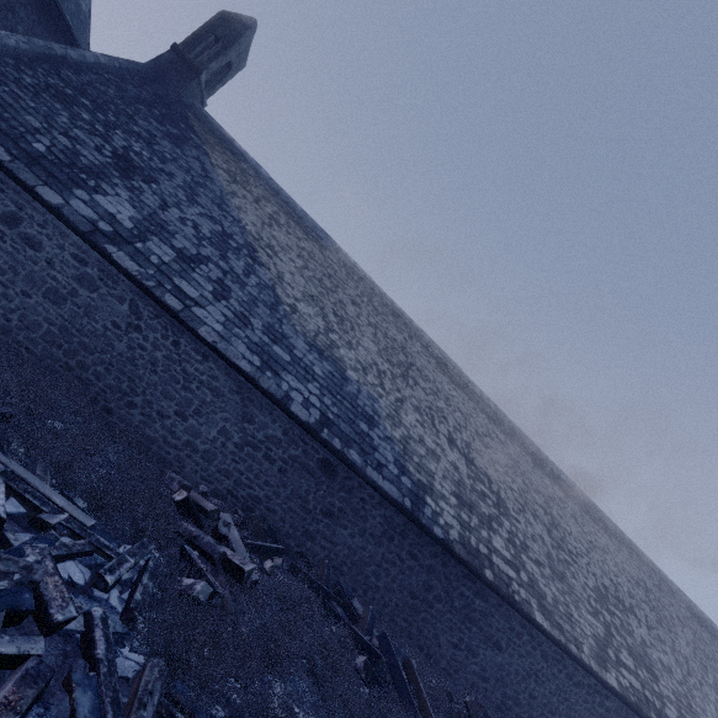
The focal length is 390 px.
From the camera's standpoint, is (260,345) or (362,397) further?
(362,397)

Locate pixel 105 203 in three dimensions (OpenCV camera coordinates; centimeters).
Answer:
(-565, -346, 853)

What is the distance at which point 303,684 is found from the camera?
18.9 feet

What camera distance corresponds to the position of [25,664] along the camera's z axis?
3.00 m

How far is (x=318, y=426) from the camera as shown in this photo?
30.7ft

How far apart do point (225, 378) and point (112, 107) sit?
338 inches

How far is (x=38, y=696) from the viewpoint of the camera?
2.92 metres

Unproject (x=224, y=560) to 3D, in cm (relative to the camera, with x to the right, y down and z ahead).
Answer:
(-211, 316, 621)

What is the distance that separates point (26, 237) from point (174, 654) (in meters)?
8.01

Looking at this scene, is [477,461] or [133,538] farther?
[477,461]

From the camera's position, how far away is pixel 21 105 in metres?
8.38

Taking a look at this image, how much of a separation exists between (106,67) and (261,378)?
429 inches

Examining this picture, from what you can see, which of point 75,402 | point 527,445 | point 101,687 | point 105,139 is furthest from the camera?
point 527,445

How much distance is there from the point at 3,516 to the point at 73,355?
4.76 meters

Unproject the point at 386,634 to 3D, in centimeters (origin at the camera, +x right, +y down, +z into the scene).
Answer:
(53, 551, 806)

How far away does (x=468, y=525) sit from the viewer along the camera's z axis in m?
11.5

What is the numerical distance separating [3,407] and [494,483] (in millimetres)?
13687

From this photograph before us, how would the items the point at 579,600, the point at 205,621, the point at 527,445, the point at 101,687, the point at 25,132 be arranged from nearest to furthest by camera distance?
the point at 101,687, the point at 205,621, the point at 25,132, the point at 579,600, the point at 527,445

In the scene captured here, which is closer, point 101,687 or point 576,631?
point 101,687

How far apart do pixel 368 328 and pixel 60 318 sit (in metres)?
8.95

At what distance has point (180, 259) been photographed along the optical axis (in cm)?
922

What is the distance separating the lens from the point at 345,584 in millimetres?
9689

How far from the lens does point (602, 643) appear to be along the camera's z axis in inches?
515
